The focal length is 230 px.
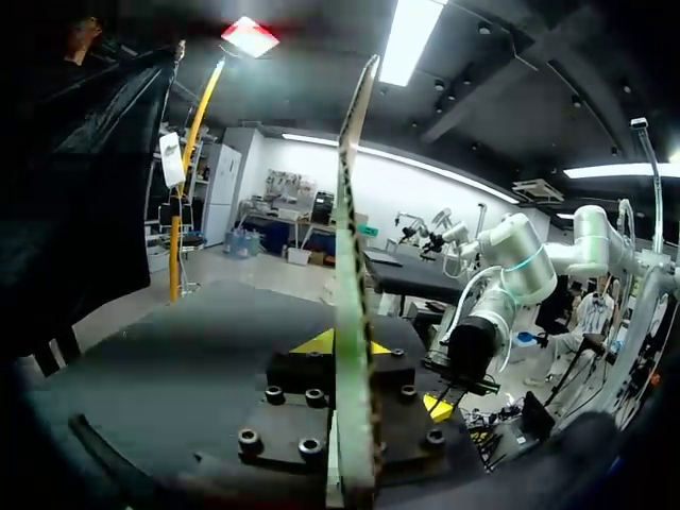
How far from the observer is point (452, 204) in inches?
181.87

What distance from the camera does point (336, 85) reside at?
3.082 meters

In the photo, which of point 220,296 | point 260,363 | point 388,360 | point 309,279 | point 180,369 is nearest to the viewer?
point 388,360

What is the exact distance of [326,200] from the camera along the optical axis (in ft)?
14.599

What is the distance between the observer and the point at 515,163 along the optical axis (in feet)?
12.569

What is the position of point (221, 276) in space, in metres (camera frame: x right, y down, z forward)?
(-1.535, 0.349, 2.562)

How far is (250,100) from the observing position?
12.058 feet

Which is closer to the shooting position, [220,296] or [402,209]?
[220,296]

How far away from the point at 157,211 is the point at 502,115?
529.2cm

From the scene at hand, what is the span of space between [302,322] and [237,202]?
438.7 centimetres

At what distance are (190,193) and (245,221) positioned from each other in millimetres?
1574

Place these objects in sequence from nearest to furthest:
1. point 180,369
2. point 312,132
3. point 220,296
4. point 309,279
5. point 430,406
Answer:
point 430,406 → point 180,369 → point 220,296 → point 309,279 → point 312,132

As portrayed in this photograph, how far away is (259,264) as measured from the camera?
3485 mm

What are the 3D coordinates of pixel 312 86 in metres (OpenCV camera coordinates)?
(-0.510, -2.867, 3.175)

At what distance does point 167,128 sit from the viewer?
6.442 feet

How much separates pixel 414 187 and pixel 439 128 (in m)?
1.533

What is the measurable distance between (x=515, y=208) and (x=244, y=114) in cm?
728.5

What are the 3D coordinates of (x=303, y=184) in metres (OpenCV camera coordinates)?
(-0.824, -1.393, 4.620)

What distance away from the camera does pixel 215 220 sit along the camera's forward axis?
12.023 ft

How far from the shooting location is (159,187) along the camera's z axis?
212.5cm

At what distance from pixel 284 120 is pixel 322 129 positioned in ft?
2.998

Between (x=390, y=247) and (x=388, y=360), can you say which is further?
(x=390, y=247)

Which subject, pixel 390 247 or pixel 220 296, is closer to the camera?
pixel 220 296
